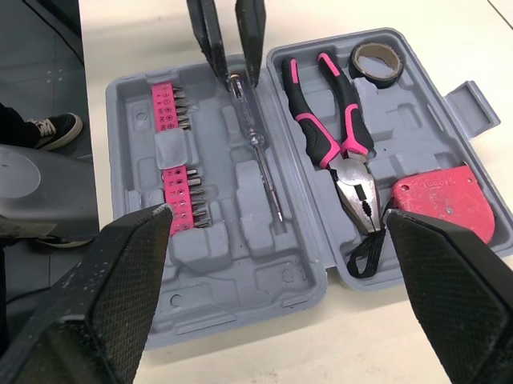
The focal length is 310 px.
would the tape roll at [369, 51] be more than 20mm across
yes
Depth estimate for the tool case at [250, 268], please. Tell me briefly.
Relative to the camera, the tool case at [250, 268] sits at a depth of 20cm.
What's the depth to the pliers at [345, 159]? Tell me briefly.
From where the picture was taken, the pliers at [345, 159] is about 22cm away.
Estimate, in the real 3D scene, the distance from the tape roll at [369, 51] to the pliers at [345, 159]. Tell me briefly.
From the tape roll at [369, 51] to the pliers at [345, 159] it is 11cm.
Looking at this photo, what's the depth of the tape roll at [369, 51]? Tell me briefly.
In this image, the depth of the tape roll at [369, 51] is roughly 26cm.
